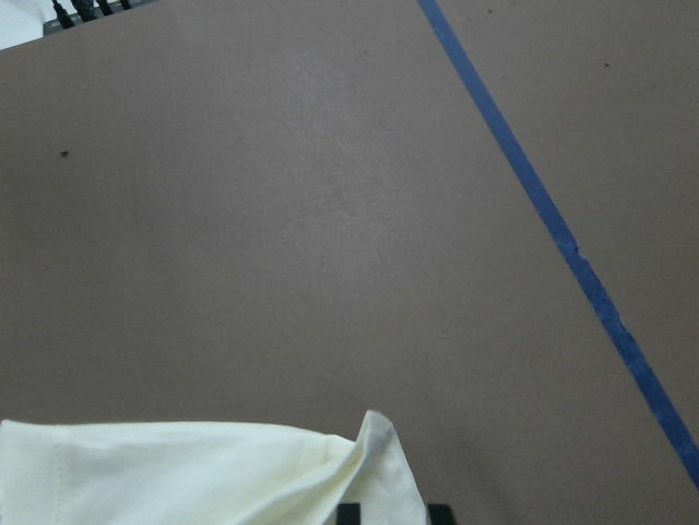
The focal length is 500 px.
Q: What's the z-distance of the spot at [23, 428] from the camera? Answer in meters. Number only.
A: 0.215
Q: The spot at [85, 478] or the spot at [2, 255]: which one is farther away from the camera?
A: spot at [2, 255]
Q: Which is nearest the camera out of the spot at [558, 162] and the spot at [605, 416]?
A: spot at [605, 416]
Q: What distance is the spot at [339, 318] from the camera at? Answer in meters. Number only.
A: 0.235
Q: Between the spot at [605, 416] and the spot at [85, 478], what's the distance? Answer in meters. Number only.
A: 0.224
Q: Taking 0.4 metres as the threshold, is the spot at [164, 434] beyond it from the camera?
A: No.
